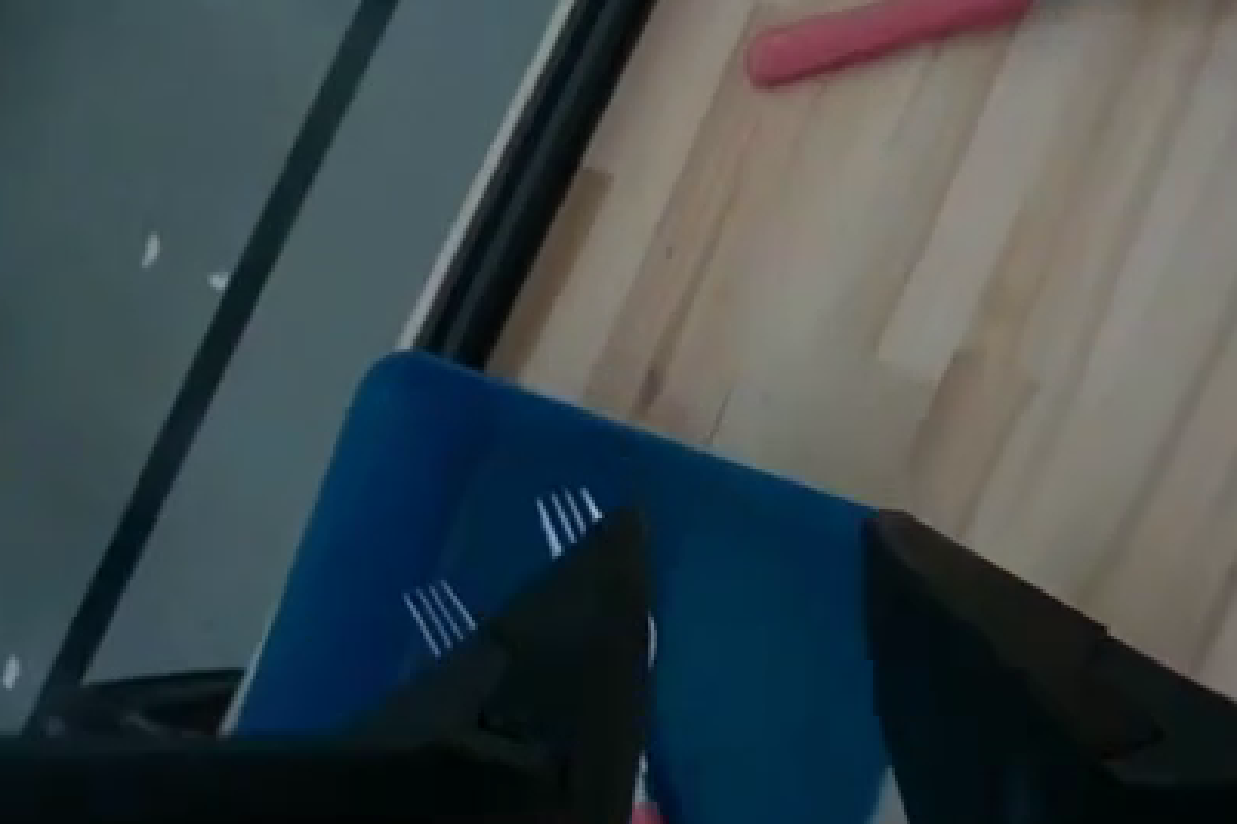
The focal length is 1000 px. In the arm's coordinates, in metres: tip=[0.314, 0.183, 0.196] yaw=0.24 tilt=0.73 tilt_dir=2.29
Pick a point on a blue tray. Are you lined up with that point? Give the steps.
Blue tray: pixel (772, 569)
Where the gripper would land if lowered straight down: (993, 642)
Offset right in the image ≈ -0.065 m
Offset up in the image ≈ 0.024 m
Image right, in the arm's axes = (cos(yaw), sin(yaw)) = (cos(0.24), sin(0.24)) = (0.971, 0.238)
Image up, in the arm's axes = (-sin(yaw), cos(yaw)) = (-0.238, 0.971)
Move = offset right · image right + offset up · image up = -0.065 · (0.971, 0.238) + 0.024 · (-0.238, 0.971) = (-0.069, 0.008) m
Target = tip + move = (0.314, 0.183) + (-0.069, 0.008) = (0.245, 0.191) m
Length of the move = √((-0.069)² + 0.008²) = 0.069 m
Lined up (within 0.02 m)? 0.069 ≥ 0.02, so no
